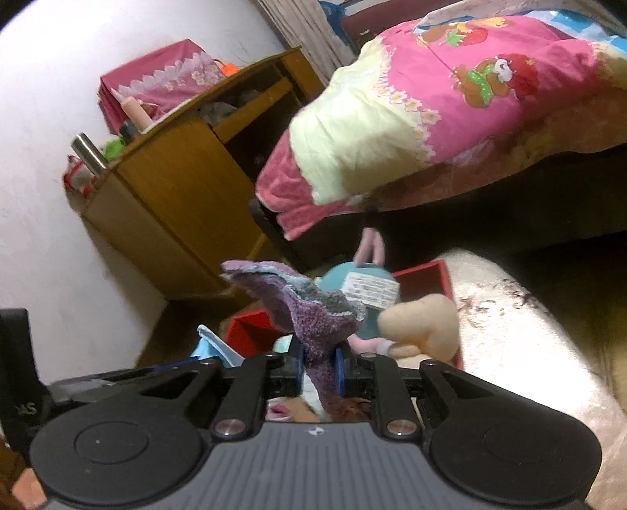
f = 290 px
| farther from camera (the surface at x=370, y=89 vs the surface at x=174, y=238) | The surface at x=174, y=238. |
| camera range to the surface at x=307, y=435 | 2.2 inches. |
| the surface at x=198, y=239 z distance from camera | 30.9 inches. |
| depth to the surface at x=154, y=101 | 37.8 inches. |
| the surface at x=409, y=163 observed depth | 12.4 inches. |
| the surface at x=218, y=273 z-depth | 32.9 inches. |
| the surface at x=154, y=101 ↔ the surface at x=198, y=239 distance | 30.0 inches. |
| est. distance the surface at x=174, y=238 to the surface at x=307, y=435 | 30.9 inches. |
